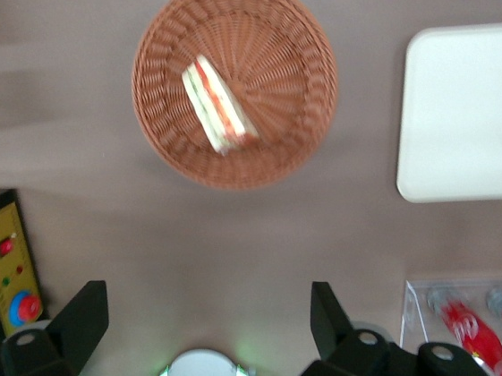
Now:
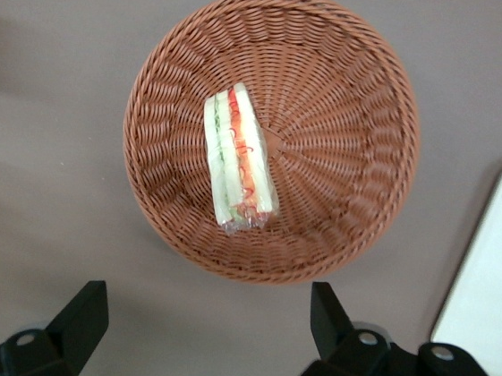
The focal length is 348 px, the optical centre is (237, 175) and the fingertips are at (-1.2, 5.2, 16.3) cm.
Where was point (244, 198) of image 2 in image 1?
[225, 129]
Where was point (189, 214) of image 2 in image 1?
[200, 158]
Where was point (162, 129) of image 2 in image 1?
[161, 106]
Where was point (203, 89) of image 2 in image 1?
[178, 68]
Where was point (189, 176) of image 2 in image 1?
[191, 132]
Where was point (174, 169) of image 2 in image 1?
[180, 131]
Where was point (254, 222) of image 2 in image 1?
[237, 142]
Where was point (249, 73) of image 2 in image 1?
[204, 46]
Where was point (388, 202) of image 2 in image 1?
[327, 101]
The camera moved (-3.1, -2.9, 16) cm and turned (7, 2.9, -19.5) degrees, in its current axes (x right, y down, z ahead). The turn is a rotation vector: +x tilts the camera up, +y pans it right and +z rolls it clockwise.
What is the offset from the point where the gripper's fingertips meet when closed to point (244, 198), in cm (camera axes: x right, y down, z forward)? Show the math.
Match in image 1: (225, 129)
Lens distortion: small
With the camera's turn undone = (225, 129) rotated by (-7, -2.9, 19.5) degrees = (217, 167)
Shift in y = 167 − 198 = -31 px
Pixels from centre = 167 − 175 = -8 px
Depth = (focal length × move down − pixels from centre × move ahead) ÷ shift = (348 × (-2.9) − (-8) × 16) ÷ (-31) = (-1009.2 − (-128)) ÷ (-31) = -881.2 ÷ (-31) = 28.4 cm
Right of the camera = (x − centre x) × depth ÷ focal length = (244 − 237) × 28.4 ÷ 348 = 0.6 cm
Down from the camera = (y − centre y) × depth ÷ focal length = (198 − 175) × 28.4 ÷ 348 = 1.9 cm
From the fingertips = (right, down, depth) − fingertips = (0.6, 1.9, 28.4) − (-1.2, 5.2, 16.3) = (1.8, -3.3, 12.1) cm
If I closed now, would that point be between the fingertips? no
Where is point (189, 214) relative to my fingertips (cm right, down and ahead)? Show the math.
Match in image 1: (200, 158)
Lens distortion: small
With the camera's turn undone = (200, 158) rotated by (-7, -2.9, 19.5) degrees = (183, 185)
Shift in y = 185 − 214 = -29 px
Pixels from centre = 185 − 175 = 10 px
Depth = (focal length × move down − pixels from centre × move ahead) ÷ shift = (348 × (-2.9) − 10 × 16) ÷ (-29) = (-1009.2 − 160) ÷ (-29) = -1169.2 ÷ (-29) = 40.3 cm
Right of the camera = (x − centre x) × depth ÷ focal length = (189 − 237) × 40.3 ÷ 348 = -5.6 cm
Down from the camera = (y − centre y) × depth ÷ focal length = (214 − 175) × 40.3 ÷ 348 = 4.5 cm
From the fingertips = (right, down, depth) − fingertips = (-5.6, 4.5, 40.3) − (-1.2, 5.2, 16.3) = (-4.4, -0.7, 24.0) cm
If I closed now, would that point be between the fingertips? no
